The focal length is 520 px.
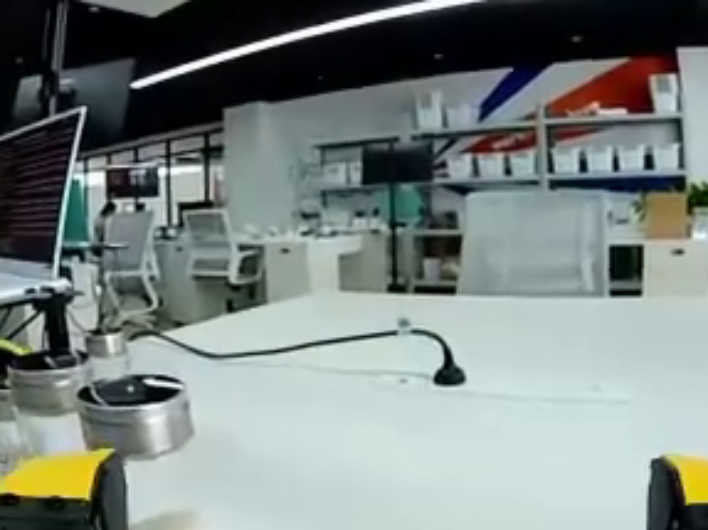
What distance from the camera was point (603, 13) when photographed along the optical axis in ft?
13.34

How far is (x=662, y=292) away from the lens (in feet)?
8.04

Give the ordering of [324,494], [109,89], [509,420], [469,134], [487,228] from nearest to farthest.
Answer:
[324,494], [509,420], [487,228], [109,89], [469,134]

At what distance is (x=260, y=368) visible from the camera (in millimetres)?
671

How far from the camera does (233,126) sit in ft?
18.45

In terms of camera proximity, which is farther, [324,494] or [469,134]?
[469,134]

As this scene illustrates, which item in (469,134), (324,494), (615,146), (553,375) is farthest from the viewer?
(469,134)

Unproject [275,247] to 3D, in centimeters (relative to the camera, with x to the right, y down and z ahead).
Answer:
(-55.5, -11.8, 362.4)

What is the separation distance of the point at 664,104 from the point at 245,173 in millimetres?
4430

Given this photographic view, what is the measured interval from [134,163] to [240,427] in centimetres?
582.9

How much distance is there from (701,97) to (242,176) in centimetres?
486.1

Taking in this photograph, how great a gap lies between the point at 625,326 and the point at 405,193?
3.71 m

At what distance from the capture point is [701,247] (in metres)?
2.33

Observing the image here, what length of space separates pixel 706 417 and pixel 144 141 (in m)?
6.28

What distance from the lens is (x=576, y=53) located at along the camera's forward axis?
4.67 metres

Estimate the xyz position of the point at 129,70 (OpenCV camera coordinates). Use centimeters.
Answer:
(-91.3, -76.1, 184.2)

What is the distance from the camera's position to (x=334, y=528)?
305mm

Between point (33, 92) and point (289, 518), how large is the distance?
2074mm

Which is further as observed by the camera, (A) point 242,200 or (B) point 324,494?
(A) point 242,200

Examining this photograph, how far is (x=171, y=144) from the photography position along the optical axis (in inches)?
224.78

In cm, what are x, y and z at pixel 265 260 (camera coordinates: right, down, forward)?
(-63.2, -3.1, 366.5)

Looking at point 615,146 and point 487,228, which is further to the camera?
point 615,146

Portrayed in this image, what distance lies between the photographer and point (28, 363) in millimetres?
257
